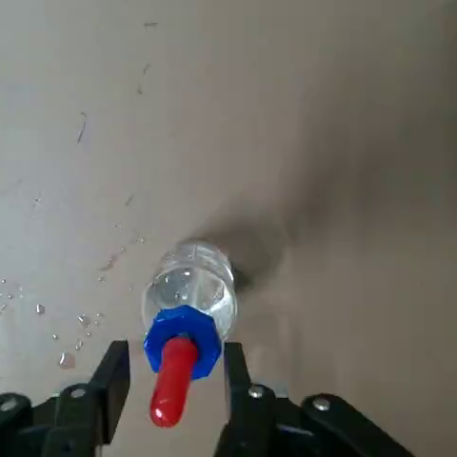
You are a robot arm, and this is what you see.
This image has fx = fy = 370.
How far does the red dropper lie from the point of view of this shot? [inches] A rough figure will do. -> About 6 inches
